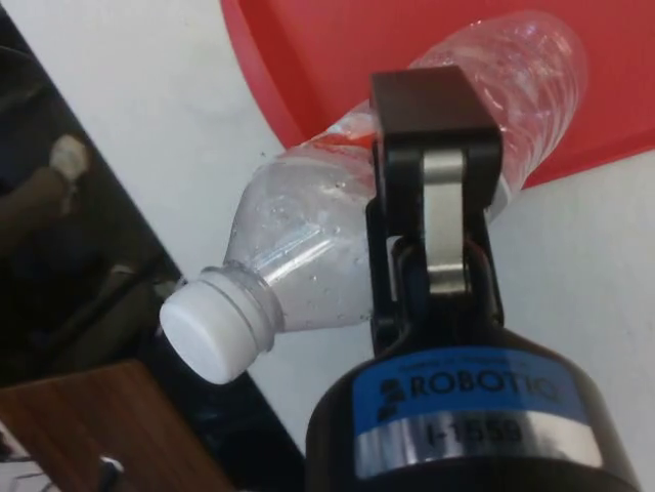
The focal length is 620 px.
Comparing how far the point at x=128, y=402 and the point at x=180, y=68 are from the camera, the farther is the point at x=128, y=402.
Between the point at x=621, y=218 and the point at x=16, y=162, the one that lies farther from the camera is the point at x=16, y=162.
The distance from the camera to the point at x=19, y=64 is 1482mm.
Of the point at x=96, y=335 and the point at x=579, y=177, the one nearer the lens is the point at x=579, y=177.
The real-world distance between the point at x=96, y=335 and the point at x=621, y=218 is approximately 1232mm.
